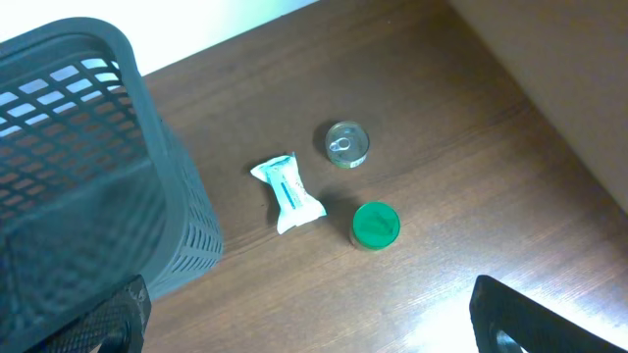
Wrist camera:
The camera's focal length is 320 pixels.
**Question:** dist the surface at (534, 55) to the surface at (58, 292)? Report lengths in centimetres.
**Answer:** Estimated: 87.2 centimetres.

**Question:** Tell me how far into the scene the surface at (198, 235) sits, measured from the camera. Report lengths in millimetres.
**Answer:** Close to 363 millimetres.

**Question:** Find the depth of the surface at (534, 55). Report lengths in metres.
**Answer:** 0.541 metres from the camera.

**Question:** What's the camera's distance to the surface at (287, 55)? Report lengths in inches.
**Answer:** About 25.3 inches from the camera.

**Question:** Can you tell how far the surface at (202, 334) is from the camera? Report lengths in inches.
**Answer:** Maybe 19.2 inches.

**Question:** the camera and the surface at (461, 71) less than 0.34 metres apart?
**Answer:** No

